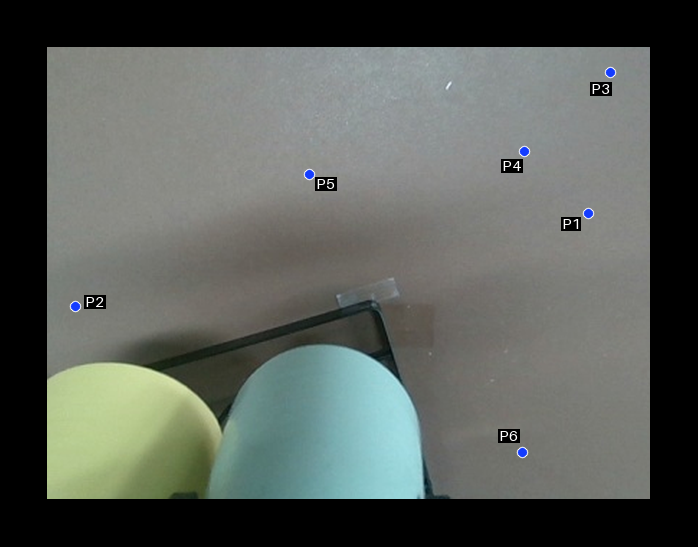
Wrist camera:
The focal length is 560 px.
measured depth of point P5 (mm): 267
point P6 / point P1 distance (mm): 131
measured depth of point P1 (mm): 271
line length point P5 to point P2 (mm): 136
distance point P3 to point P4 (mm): 51
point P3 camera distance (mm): 258
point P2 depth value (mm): 279
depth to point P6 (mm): 297
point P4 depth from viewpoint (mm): 265
